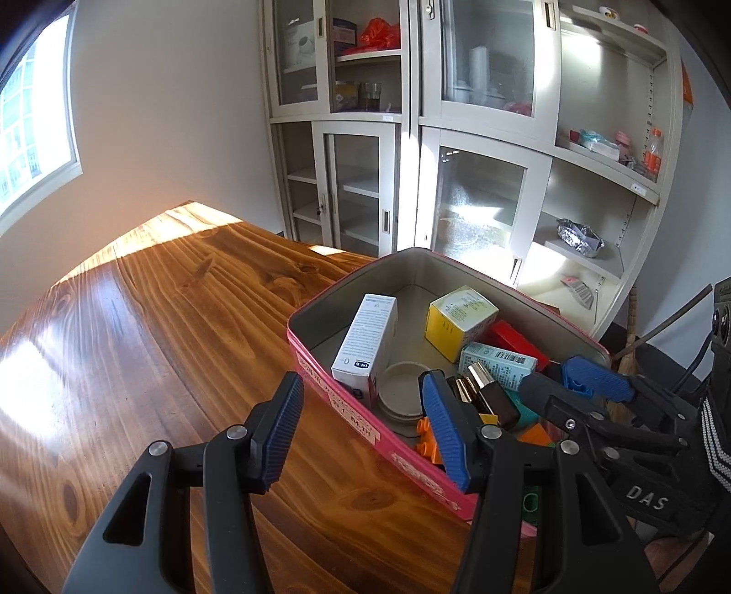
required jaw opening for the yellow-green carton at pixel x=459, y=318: 6.7 cm
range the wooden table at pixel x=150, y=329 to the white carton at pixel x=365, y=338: 29.4 cm
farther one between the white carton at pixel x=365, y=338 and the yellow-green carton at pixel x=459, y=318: the yellow-green carton
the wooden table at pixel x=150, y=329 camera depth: 28.9 cm
